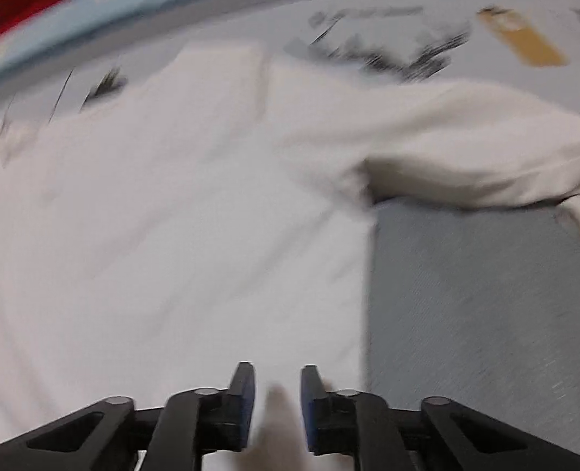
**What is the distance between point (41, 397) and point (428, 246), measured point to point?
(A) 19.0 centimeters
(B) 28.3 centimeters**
(B)

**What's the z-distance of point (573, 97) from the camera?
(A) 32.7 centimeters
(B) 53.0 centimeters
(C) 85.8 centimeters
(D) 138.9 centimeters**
(A)

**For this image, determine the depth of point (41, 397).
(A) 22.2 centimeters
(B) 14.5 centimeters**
(A)

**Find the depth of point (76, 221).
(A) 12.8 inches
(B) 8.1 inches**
(A)

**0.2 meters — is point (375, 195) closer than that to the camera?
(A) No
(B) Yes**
(A)

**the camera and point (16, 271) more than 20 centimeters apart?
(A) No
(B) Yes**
(B)

